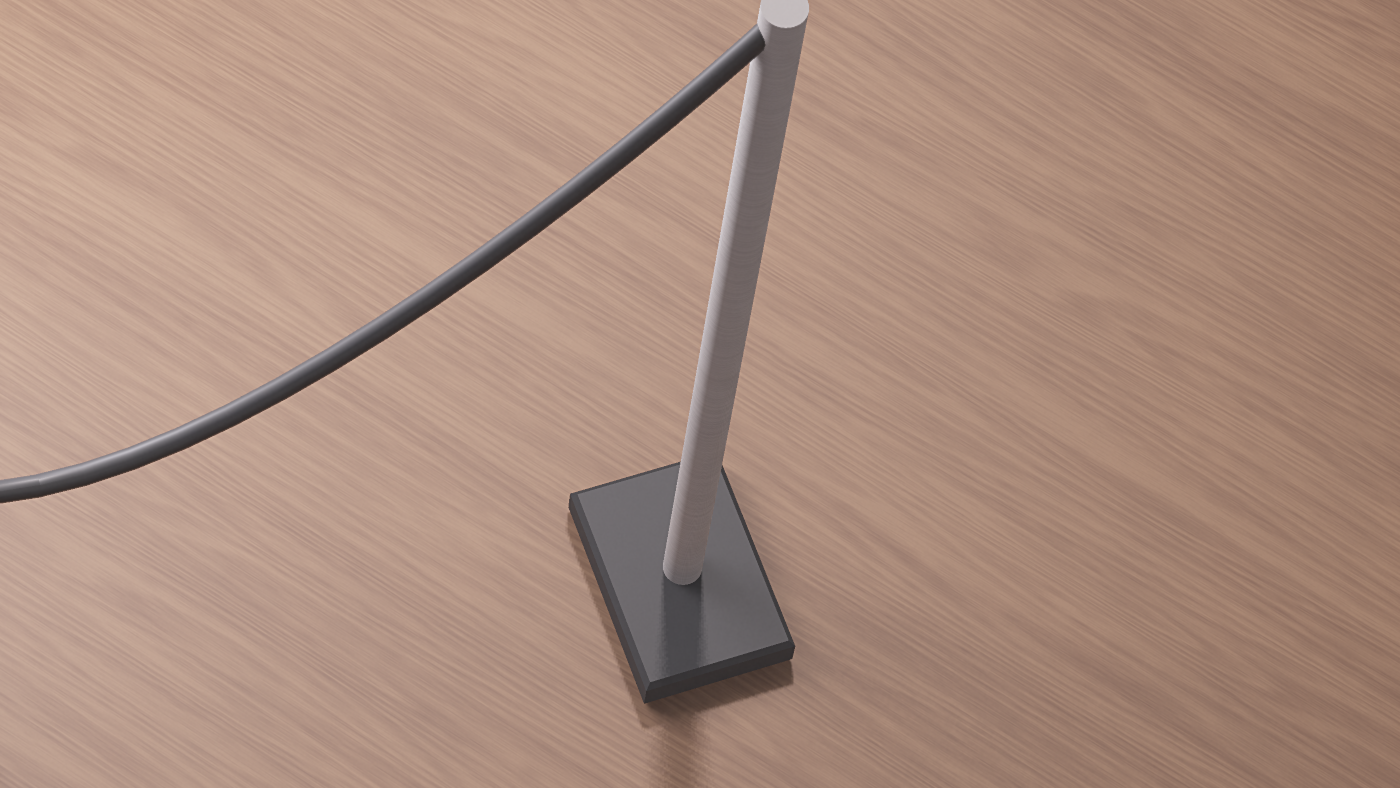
(1) Need depth of the point at (x=1336, y=601) from the camera. I need it in meters.
Solution: Relative to the camera, the point at (x=1336, y=601) sits at a depth of 1.71 metres.
(2) What's the distance to the point at (x=935, y=77) from the camera position? I need it in meters.
Solution: The scene depth at the point at (x=935, y=77) is 1.79 metres.
(3) Distance of the point at (x=731, y=608) from the lens? I need it in meters.
Solution: The z-distance from the camera to the point at (x=731, y=608) is 1.67 metres.
(4) I'd like the distance from the camera to the point at (x=430, y=339). I need it in meters.
Solution: Seen from the camera, the point at (x=430, y=339) lies at a depth of 1.73 metres.
(5) Distance of the point at (x=935, y=77) relative to the point at (x=558, y=174)? I need it in meters.
Solution: The actual distance between the point at (x=558, y=174) and the point at (x=935, y=77) is close to 0.15 metres.
(6) dist the point at (x=1336, y=601) to the point at (x=1074, y=532)? I need it in meters.
Solution: The straight-line distance between the point at (x=1336, y=601) and the point at (x=1074, y=532) is 0.10 metres.
(7) Find out if the point at (x=558, y=174) is farther than 1 metre from the camera
Write 1 for yes and 0 for no.
Solution: 1
